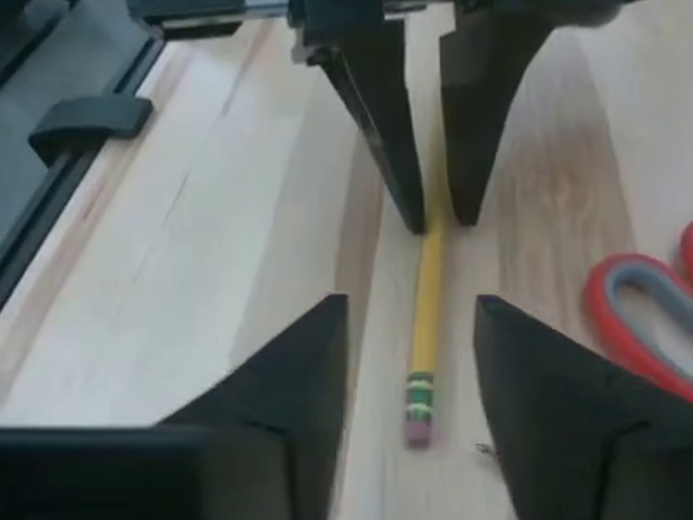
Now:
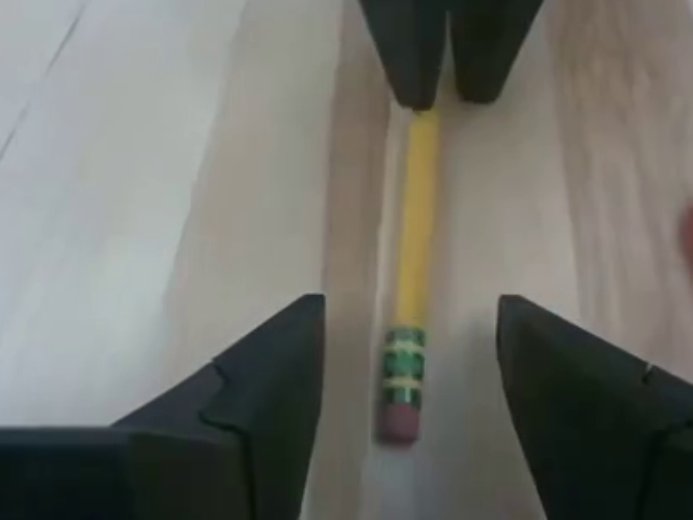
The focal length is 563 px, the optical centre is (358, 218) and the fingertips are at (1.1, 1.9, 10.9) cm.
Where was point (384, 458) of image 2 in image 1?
[408, 460]
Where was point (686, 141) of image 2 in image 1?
[594, 231]
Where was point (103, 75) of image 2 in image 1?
[198, 218]
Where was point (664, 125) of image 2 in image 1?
[577, 220]
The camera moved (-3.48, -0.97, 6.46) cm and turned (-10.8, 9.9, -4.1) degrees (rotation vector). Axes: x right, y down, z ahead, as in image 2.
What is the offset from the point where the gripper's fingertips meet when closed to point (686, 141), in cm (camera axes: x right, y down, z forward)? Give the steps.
Same point in image 1: (594, 231)
Lens distortion: small
Without the rotation = (594, 231) rotated by (10.8, -9.9, 4.1) degrees = (490, 139)
Disparity in x = 490 − 686 = -196 px
Pixels from centre = 490 − 358 = 132 px
Depth = (focal length × move right − pixels from centre × move ahead) / disparity = (563 × (-3.48) − 132 × 6.46) / (-196) = (-1959.24 − 852.72) / (-196) = -2811.96 / (-196) = 14.3 cm
Right of the camera = (x − centre x) × depth / focal length = (686 − 358) × 14.3 / 563 = 8.3 cm
Down from the camera = (y − centre y) × depth / focal length = (141 − 218) × 14.3 / 563 = -2.0 cm
From the fingertips = (right, down, depth) − fingertips = (8.3, -2.0, 14.3) − (1.1, 1.9, 10.9) = (7.2, -3.9, 3.4) cm
Between the fingers? no
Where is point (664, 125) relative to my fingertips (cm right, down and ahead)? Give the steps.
Same point in image 1: (577, 220)
Lens distortion: small
Without the rotation = (577, 220) rotated by (10.8, -9.9, 4.1) degrees = (476, 127)
Disparity in x = 476 − 664 = -188 px
Pixels from centre = 476 − 358 = 118 px
Depth = (focal length × move right − pixels from centre × move ahead) / disparity = (563 × (-3.48) − 118 × 6.46) / (-188) = (-1959.24 − 762.28) / (-188) = -2721.52 / (-188) = 14.5 cm
Right of the camera = (x − centre x) × depth / focal length = (664 − 358) × 14.5 / 563 = 7.9 cm
Down from the camera = (y − centre y) × depth / focal length = (125 − 218) × 14.5 / 563 = -2.4 cm
From the fingertips = (right, down, depth) − fingertips = (7.9, -2.4, 14.5) − (1.1, 1.9, 10.9) = (6.8, -4.3, 3.6) cm
Between the fingers? no
